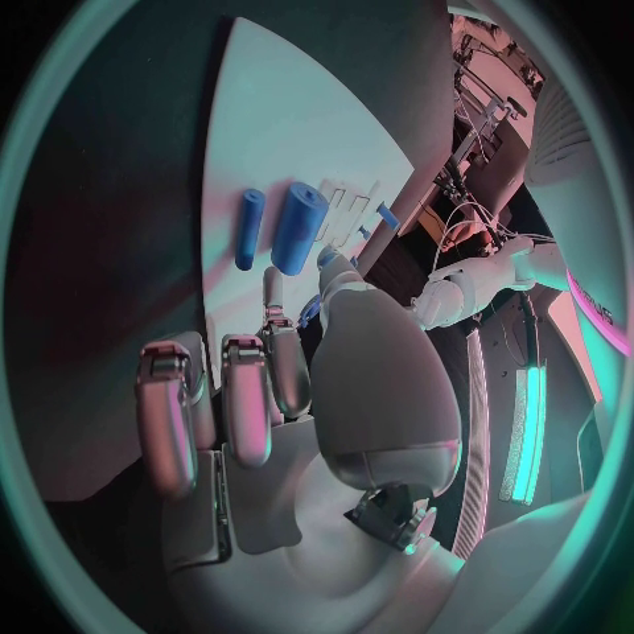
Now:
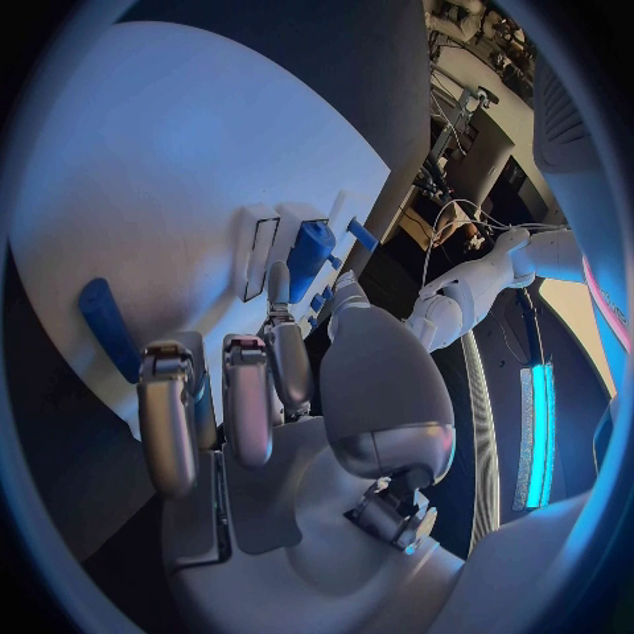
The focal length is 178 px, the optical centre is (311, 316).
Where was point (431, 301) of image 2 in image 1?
[438, 284]
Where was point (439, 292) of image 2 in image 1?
[446, 278]
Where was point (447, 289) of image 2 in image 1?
[453, 277]
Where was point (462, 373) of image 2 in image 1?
[464, 373]
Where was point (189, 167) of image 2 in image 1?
[310, 147]
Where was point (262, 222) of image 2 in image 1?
[337, 190]
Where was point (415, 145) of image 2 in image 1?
[437, 149]
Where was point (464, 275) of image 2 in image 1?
[469, 267]
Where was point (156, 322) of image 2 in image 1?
[260, 236]
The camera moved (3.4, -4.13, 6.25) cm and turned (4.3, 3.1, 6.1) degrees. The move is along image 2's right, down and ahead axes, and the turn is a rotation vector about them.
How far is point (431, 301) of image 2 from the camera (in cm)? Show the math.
In image 1: (438, 284)
Lens distortion: too large to triangulate
Estimated depth ≈ 29.8 cm
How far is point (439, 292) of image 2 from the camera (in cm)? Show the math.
In image 1: (446, 278)
Lens distortion: too large to triangulate
Estimated depth ≈ 31.4 cm
